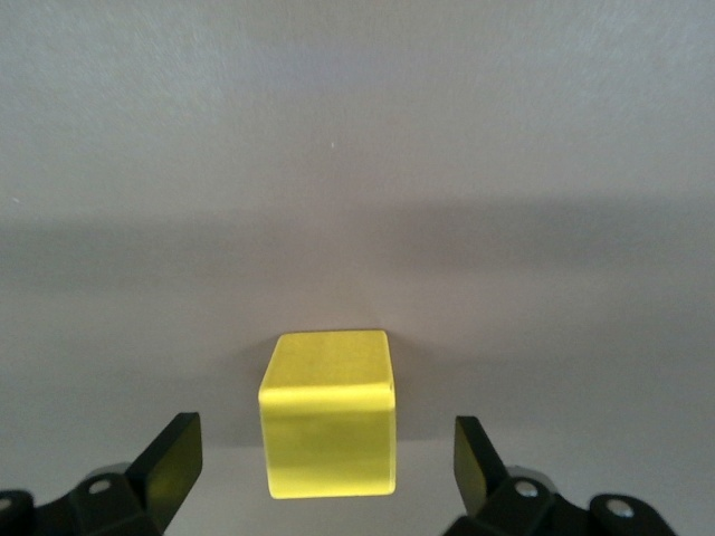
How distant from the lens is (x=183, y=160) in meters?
0.180

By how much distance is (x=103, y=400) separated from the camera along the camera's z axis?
0.212 meters

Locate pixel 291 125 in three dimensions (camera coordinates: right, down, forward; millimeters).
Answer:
(-28, -59, 177)

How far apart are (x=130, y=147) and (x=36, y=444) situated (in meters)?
0.162

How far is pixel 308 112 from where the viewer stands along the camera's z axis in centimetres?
17.5

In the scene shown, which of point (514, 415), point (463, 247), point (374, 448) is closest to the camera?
point (374, 448)

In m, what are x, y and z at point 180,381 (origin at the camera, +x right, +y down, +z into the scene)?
(-0.088, 0.054, 0.210)

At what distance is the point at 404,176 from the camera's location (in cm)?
18.3

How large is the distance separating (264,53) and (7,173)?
0.395 feet

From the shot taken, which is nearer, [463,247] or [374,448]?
[374,448]

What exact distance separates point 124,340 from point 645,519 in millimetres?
206

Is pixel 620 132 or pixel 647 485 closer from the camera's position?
pixel 620 132

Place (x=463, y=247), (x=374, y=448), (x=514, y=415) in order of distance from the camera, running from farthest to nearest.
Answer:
1. (x=514, y=415)
2. (x=463, y=247)
3. (x=374, y=448)

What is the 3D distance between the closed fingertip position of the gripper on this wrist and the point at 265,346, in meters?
0.059

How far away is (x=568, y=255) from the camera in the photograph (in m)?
0.193

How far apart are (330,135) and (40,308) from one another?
15.5cm

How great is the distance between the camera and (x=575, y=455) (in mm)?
224

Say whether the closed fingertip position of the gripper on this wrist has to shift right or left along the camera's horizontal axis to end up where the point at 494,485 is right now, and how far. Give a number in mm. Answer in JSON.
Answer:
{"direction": "right", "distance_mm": 46}

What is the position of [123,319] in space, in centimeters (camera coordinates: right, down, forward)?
(-11.0, 2.3, 20.0)

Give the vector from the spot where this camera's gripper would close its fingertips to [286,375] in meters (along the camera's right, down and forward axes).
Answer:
(-0.018, -0.018, 0.004)

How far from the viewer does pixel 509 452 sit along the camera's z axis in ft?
0.732

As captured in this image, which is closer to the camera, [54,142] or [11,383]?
[54,142]

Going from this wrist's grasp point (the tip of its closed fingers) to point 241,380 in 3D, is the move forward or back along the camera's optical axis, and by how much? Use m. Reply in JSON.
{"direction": "forward", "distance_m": 0.046}

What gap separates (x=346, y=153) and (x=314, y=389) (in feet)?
0.313

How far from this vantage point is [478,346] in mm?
206

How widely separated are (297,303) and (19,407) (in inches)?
5.92

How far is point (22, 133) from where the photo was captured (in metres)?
0.176
